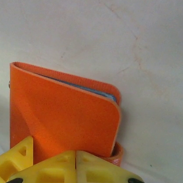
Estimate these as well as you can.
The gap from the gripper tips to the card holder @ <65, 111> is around 27 mm.
